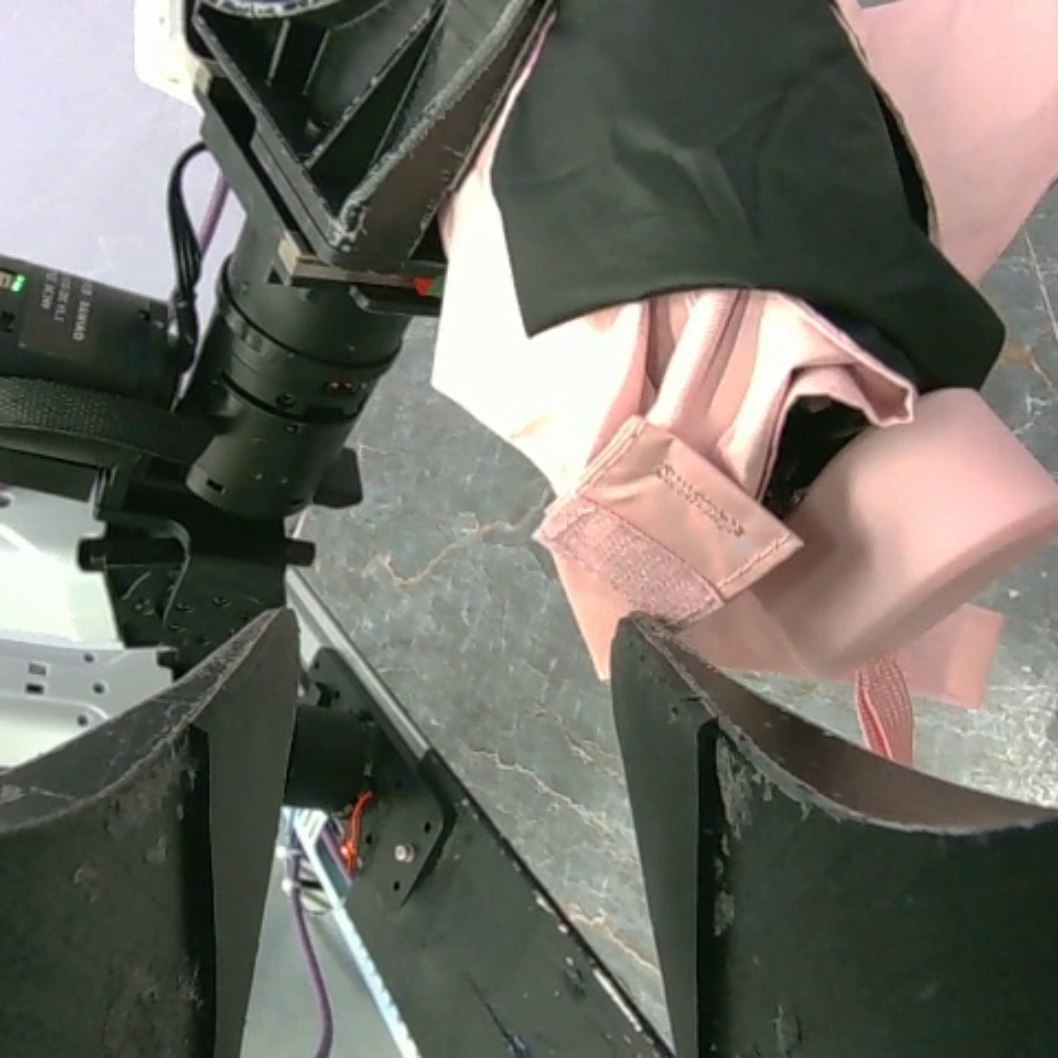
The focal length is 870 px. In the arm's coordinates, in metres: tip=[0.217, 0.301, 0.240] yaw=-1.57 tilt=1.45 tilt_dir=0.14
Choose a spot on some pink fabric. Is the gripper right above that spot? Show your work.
Pink fabric: pixel (649, 406)
Going straight down, the gripper lands at: (984, 799)
Gap right in the image ≈ 0.046 m (measured in the arm's xy plane; from this camera angle, the point appears left of the landing spot)
Gap up in the image ≈ 0.023 m
Image right, in the arm's axes = (cos(yaw), sin(yaw)) = (cos(-1.57), sin(-1.57)) = (0.001, -1.000)
Image up, in the arm's axes = (-sin(yaw), cos(yaw)) = (1.000, 0.001)
Move = gap right × image right + gap up × image up = 0.046 × (0.001, -1.000) + 0.023 × (1.000, 0.001) = (0.023, -0.046) m
Target = tip + move = (0.217, 0.301) + (0.023, -0.046) = (0.240, 0.255) m
Distance to move = √(0.023² + (-0.046)²) = 0.051 m
Lined up (within 0.02 m)? 0.051 ≥ 0.02, so no
